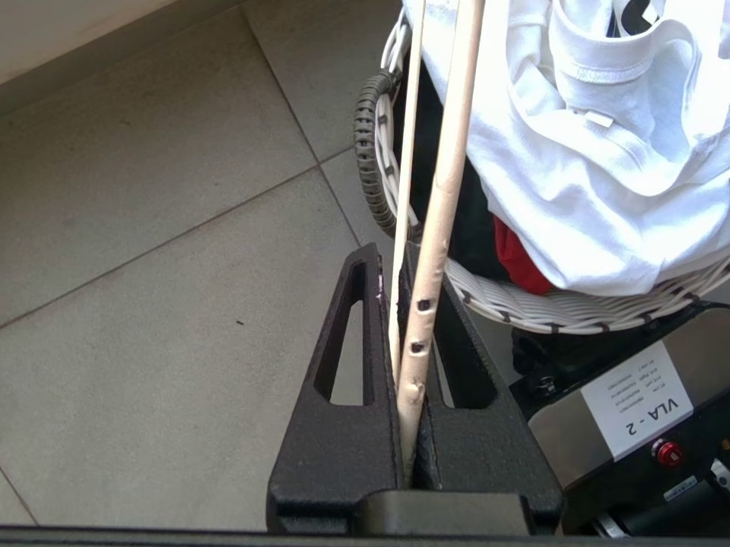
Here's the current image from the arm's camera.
> Between the surface at (x=272, y=140) and the surface at (x=689, y=380), which is further from where the shot was taken? Answer in a sentence.
Out of the surface at (x=689, y=380) and the surface at (x=272, y=140), the one further from the camera is the surface at (x=272, y=140).
> How far back from the lens is the surface at (x=698, y=434) in millimeters? No need to be exact. Answer in a sentence.
The estimated depth of the surface at (x=698, y=434) from the camera is 540 millimetres.
> does the surface at (x=123, y=276) sit closer to the lens than the surface at (x=578, y=200) does
True or false?
False
> Taking depth into account, what's the distance between the surface at (x=138, y=455) and the surface at (x=46, y=175) in millimeters? No need to be exact. Answer in a sentence.
Measured in 3D, the distance from the surface at (x=138, y=455) to the surface at (x=46, y=175) is 407 millimetres.
